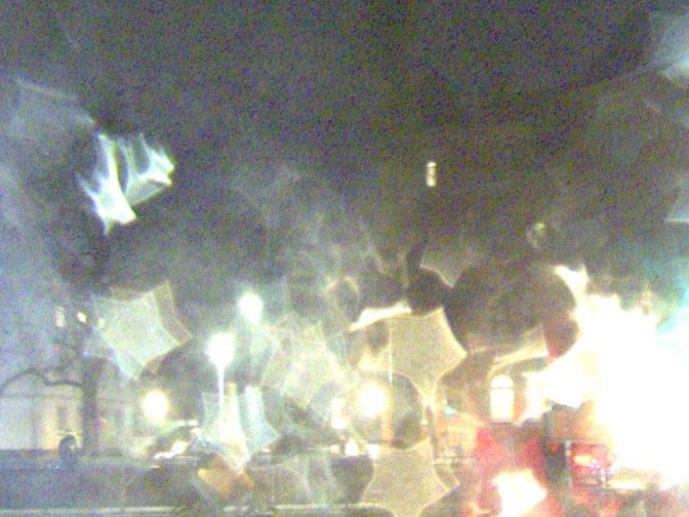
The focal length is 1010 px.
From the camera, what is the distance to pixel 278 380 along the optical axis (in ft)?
131

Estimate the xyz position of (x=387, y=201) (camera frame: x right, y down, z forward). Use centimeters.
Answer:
(35, -45, 879)

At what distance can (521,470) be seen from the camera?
20000 mm

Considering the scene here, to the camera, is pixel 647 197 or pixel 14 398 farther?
pixel 14 398

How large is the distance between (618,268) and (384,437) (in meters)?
39.5

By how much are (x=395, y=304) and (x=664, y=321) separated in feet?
126

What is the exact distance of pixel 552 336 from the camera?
29372mm

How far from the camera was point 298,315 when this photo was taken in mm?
36555

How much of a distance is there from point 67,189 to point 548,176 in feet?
15.3

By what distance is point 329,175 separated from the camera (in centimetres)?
709

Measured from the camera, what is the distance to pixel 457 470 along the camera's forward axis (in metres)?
19.8

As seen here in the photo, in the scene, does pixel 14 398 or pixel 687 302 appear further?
pixel 14 398

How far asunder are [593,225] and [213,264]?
18473 mm

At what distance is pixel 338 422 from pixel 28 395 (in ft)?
60.3

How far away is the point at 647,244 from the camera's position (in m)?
45.1

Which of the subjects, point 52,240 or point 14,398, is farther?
point 14,398

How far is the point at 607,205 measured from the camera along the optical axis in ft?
155

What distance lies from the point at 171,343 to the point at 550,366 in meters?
19.9

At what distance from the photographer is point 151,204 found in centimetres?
4132

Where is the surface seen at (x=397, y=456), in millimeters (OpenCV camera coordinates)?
(439, 1611, 8429)

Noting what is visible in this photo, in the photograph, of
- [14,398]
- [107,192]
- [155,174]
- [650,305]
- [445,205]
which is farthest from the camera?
[14,398]

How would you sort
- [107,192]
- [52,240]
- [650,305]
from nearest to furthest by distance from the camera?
[52,240] < [107,192] < [650,305]

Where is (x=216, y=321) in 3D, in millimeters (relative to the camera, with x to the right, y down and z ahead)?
(-4942, 2356, 38945)
